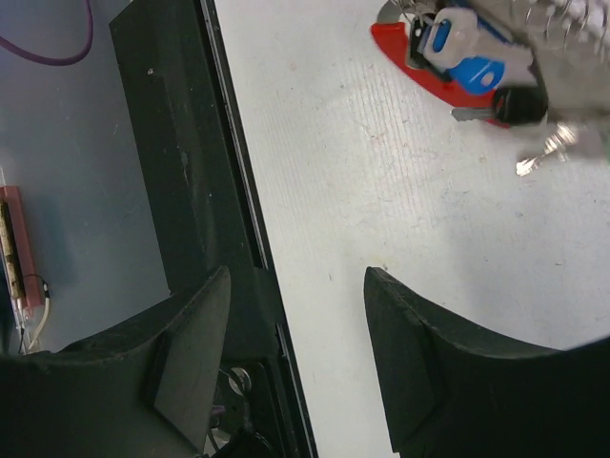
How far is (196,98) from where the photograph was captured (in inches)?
15.13

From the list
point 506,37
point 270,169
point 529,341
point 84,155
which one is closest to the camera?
point 506,37

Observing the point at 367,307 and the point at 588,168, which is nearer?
the point at 367,307

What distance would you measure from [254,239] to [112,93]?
0.269 meters

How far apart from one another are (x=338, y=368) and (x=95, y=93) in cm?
44.2

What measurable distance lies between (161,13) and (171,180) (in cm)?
17.8

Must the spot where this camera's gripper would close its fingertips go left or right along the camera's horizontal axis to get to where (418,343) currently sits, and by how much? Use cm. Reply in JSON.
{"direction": "right", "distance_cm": 2.8}

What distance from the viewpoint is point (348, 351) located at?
32.2 centimetres

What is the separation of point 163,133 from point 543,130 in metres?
0.358

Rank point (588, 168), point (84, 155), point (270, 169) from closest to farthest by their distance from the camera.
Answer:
point (588, 168)
point (270, 169)
point (84, 155)

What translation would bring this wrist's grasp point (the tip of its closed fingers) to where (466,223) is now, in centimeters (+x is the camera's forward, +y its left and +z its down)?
(11.2, -11.7, -2.1)

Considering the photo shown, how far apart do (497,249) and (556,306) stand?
0.163 feet

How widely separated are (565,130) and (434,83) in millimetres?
84

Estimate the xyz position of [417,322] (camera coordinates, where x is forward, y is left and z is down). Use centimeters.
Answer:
(8.8, -2.7, 2.2)

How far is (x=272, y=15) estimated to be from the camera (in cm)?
32.8

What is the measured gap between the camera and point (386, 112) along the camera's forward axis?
11.14 inches

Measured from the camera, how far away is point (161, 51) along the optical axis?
1.321 ft

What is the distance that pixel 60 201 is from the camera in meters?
0.547

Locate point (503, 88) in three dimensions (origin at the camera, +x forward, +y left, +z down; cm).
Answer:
(19.6, -10.6, -7.3)

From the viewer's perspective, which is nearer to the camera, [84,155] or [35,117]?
[84,155]

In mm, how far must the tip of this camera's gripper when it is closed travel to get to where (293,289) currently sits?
200

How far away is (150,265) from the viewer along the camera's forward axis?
0.452 metres

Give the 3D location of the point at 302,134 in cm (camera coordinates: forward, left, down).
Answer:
(32.3, 0.0, -8.1)

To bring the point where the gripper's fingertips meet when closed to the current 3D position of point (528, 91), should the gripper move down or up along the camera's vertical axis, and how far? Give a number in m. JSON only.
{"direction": "up", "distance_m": 0.092}

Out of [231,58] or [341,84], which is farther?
[231,58]

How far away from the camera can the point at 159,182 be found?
0.426 metres

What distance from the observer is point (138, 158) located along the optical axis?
17.41 inches
